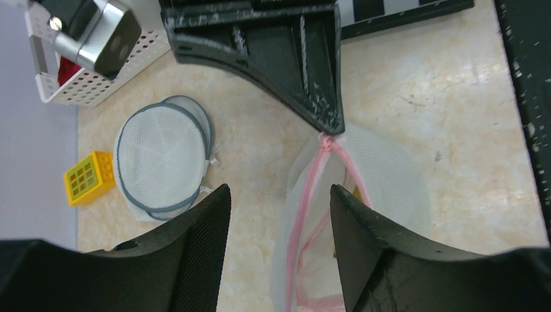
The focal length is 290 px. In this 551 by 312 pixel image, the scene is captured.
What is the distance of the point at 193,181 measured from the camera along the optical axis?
407 mm

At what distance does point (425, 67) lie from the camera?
0.322 metres

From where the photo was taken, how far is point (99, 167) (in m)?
0.498

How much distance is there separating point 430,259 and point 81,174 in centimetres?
59.3

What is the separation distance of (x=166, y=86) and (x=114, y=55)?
34.0 cm

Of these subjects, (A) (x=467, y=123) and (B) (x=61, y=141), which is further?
(B) (x=61, y=141)

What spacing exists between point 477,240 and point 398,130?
140 mm

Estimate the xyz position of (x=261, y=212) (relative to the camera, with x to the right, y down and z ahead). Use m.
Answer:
(-0.019, 0.077, 0.392)

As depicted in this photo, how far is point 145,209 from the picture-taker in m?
0.422

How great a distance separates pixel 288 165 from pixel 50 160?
483mm

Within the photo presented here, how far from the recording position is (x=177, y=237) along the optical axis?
81 mm

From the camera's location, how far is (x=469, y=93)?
30.2 centimetres

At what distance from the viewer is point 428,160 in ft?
1.026

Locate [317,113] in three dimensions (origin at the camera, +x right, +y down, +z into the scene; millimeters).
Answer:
(28, -28, 188)

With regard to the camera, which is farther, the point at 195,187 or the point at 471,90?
the point at 195,187

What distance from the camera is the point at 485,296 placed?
0.134 feet

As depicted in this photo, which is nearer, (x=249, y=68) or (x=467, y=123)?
(x=249, y=68)
